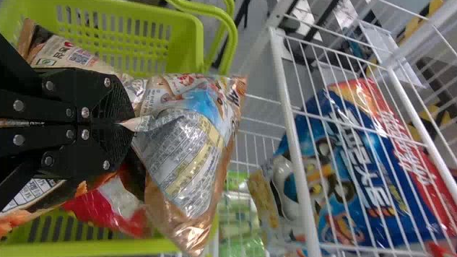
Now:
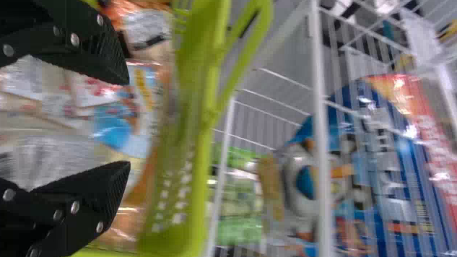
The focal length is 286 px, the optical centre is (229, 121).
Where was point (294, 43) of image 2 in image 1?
[268, 66]
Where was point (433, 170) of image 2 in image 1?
[400, 156]
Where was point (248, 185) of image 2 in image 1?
[245, 205]
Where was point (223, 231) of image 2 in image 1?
[227, 253]
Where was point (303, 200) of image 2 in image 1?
[293, 205]
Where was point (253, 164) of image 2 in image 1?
[246, 184]
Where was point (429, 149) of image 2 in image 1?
[393, 138]
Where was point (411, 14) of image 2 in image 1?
[370, 25]
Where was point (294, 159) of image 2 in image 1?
[280, 168]
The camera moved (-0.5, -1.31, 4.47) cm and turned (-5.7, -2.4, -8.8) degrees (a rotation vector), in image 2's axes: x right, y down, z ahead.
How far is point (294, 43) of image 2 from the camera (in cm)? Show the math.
Same point in image 1: (268, 66)
Lens distortion: small
With the camera's turn undone = (268, 66) rotated by (5.7, 2.4, 8.8) degrees = (292, 43)
Disparity in x = 292 - 294 = -2 px, too small to triangulate
Depth by eye ≈ 196.5 cm
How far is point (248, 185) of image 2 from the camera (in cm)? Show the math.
Same point in image 1: (245, 205)
Lens distortion: small
With the camera's turn undone = (245, 205) rotated by (5.7, 2.4, 8.8) degrees = (246, 177)
Disparity in y = 177 - 185 = -8 px, too small to triangulate
Depth by eye ≈ 79.3 cm
